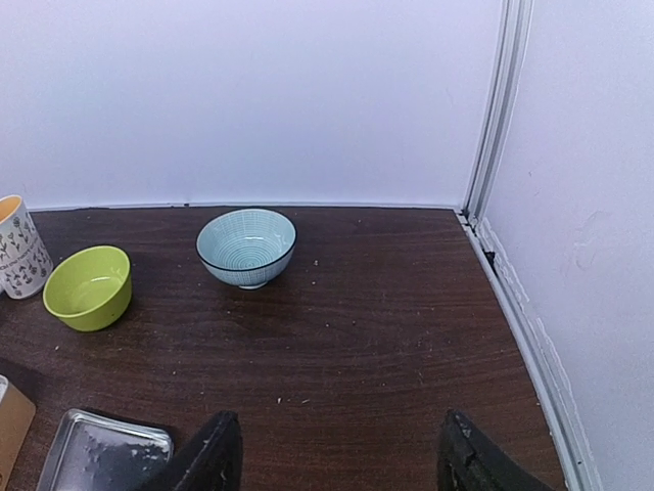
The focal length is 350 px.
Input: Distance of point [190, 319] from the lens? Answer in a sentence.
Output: It's roughly 0.348 meters from the lens.
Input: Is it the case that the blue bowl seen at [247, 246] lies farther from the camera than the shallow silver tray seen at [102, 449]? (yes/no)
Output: Yes
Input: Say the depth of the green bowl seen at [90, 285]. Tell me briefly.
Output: 0.354 meters from the camera.
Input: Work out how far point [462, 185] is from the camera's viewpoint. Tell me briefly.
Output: Approximately 0.547 meters.
